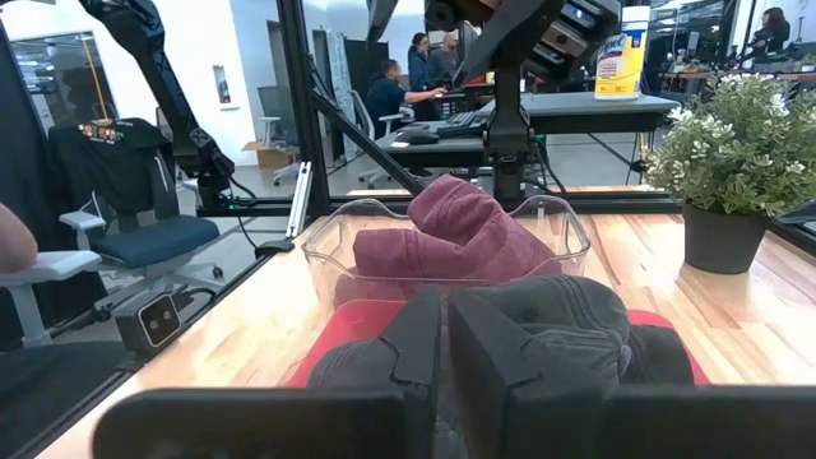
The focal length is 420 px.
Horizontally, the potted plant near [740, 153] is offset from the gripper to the right.
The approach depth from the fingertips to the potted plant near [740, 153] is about 306 mm.
